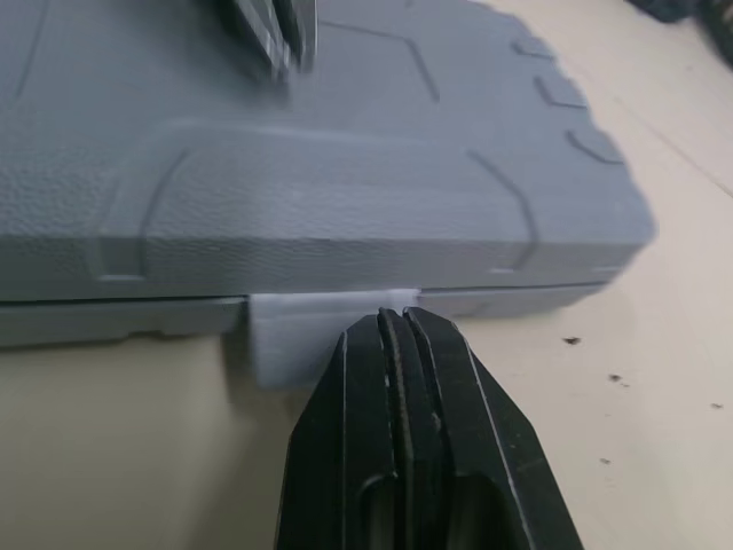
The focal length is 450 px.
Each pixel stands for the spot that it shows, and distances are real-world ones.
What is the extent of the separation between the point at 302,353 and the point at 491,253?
0.047m

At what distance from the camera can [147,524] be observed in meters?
0.084

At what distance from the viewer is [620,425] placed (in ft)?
0.424

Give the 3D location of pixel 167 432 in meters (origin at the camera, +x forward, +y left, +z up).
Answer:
(0.092, 0.041, -0.032)

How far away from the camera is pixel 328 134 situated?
0.310 ft

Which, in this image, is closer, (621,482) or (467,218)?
(467,218)

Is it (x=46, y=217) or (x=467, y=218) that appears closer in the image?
(x=46, y=217)

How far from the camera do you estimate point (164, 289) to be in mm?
85

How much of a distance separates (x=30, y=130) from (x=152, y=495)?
70 millimetres

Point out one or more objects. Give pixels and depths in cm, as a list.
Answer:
- latch (288, 332): 9.1 cm

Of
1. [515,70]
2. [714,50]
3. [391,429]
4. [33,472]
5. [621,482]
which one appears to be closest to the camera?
[391,429]

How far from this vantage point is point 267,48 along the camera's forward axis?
0.096 meters

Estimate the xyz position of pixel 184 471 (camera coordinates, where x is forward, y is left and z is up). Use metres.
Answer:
(0.090, 0.036, -0.039)

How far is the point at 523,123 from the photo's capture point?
0.126 metres

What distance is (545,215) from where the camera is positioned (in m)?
0.106

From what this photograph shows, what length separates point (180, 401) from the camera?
0.095m

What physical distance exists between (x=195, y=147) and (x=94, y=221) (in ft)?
0.071
